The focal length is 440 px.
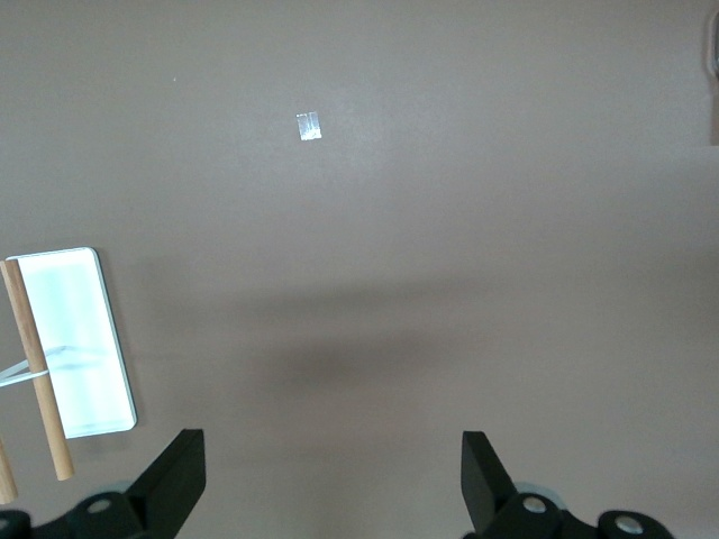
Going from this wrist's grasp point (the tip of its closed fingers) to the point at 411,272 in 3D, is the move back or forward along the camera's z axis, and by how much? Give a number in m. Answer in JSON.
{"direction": "forward", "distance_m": 0.391}

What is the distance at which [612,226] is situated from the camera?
0.555m

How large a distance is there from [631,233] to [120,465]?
744 millimetres

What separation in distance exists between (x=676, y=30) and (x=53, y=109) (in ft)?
2.444

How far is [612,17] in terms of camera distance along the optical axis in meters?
0.512

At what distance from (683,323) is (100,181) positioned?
2.533ft

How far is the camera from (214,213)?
533 millimetres

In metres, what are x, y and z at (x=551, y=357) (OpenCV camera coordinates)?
(0.252, 0.112, 0.582)

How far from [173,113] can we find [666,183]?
24.24 inches

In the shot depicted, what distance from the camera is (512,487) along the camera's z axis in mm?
115

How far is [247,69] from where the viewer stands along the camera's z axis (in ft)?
1.661

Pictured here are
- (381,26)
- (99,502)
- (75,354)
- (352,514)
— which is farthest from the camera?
(352,514)

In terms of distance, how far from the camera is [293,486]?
599 mm

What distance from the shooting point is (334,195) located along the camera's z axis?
0.535 m

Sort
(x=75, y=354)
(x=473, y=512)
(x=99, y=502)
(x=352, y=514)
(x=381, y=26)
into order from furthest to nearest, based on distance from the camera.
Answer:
(x=352, y=514) → (x=75, y=354) → (x=381, y=26) → (x=473, y=512) → (x=99, y=502)

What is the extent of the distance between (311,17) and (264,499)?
2.043 feet

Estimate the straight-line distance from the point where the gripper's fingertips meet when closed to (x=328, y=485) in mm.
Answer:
495

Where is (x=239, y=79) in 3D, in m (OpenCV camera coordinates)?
(-0.144, -0.229, 0.508)

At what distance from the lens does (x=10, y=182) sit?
51.8 cm

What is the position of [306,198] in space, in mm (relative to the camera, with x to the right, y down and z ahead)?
(-70, -93, 534)

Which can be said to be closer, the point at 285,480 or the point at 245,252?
the point at 245,252

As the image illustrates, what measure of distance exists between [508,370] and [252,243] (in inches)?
14.74

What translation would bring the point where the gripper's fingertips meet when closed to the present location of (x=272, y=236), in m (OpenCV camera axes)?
(-0.102, -0.109, 0.376)

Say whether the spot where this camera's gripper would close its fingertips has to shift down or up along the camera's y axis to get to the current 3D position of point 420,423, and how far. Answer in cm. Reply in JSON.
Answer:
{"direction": "down", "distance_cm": 14.1}

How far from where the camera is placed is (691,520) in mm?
633

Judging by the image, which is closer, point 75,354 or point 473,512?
point 473,512

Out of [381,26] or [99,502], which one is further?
[381,26]
